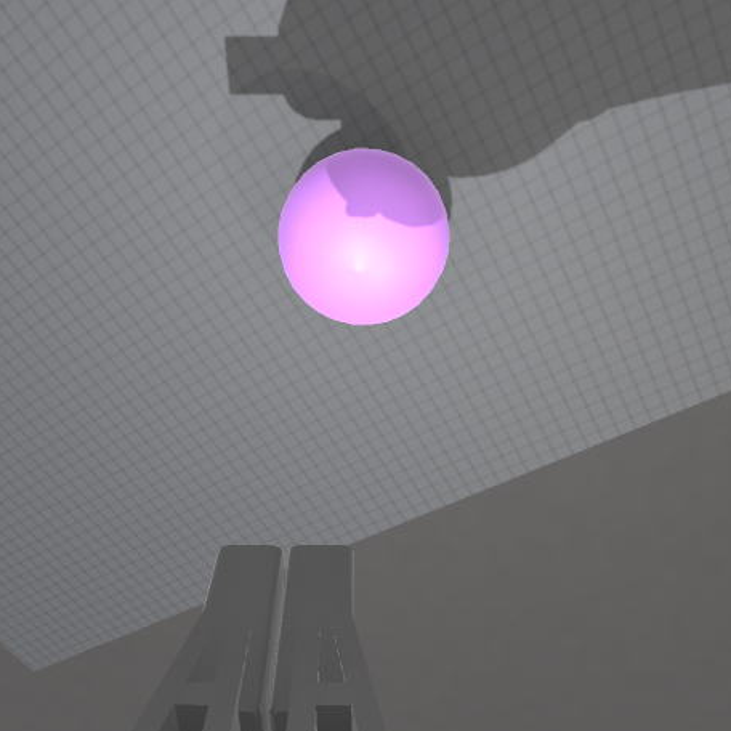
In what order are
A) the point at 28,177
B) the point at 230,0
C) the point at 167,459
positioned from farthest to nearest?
1. the point at 167,459
2. the point at 28,177
3. the point at 230,0

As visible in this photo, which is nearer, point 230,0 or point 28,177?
point 230,0

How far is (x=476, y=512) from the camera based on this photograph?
1.51 m

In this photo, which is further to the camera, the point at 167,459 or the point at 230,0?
the point at 167,459

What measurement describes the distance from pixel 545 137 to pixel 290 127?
10.4 cm

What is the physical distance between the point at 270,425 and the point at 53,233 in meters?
0.14

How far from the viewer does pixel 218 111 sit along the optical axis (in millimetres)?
273

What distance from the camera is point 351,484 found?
0.36 metres

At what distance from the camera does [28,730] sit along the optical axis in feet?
6.53

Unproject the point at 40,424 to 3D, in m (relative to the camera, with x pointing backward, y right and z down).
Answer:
(-0.348, -0.175, 0.032)

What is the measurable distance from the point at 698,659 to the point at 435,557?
76.2 cm

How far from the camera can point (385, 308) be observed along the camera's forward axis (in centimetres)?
24.5

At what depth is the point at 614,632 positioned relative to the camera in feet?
5.47

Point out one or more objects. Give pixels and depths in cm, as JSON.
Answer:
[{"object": "ball", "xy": [363, 236], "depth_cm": 22.7}]

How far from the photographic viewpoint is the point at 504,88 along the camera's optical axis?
26.5cm

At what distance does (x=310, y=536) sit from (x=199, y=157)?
0.21 meters

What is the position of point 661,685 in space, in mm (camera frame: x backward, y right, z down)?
(-1748, 791, 856)

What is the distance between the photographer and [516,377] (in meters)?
0.32
